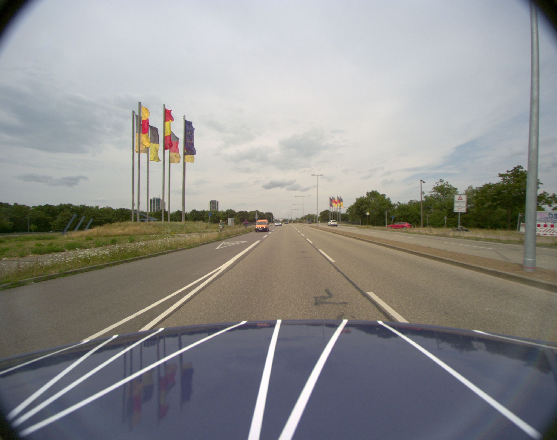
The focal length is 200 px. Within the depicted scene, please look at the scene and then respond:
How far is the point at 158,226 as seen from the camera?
86.2 feet

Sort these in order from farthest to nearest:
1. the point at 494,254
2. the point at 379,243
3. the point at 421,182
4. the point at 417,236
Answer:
the point at 421,182, the point at 417,236, the point at 379,243, the point at 494,254

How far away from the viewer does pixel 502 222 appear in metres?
37.4

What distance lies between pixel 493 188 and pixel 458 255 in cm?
3488

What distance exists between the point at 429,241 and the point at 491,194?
1150 inches

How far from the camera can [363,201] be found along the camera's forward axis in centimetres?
5591

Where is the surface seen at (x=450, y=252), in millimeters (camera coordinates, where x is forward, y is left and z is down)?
(9471, -8292, 1459)

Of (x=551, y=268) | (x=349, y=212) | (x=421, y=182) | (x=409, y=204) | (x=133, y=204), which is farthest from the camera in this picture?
(x=349, y=212)

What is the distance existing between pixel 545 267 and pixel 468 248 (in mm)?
4860

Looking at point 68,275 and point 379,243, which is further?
point 379,243

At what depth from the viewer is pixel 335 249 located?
1103cm

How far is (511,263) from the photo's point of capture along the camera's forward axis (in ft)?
23.3

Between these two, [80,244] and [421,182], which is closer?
[80,244]

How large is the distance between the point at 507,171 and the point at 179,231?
4969 centimetres

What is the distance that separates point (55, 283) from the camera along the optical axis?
6316 millimetres

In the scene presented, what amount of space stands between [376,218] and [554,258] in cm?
4606

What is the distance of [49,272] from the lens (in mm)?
6742

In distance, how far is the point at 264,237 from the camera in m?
20.1

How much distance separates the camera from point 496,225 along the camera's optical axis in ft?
120

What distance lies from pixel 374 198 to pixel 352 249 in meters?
49.4

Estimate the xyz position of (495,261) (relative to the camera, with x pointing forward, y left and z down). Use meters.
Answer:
(7.43, -8.21, 1.49)

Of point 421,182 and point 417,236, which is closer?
point 417,236

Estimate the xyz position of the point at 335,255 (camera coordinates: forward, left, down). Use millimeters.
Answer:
(9224, -2663, 1558)
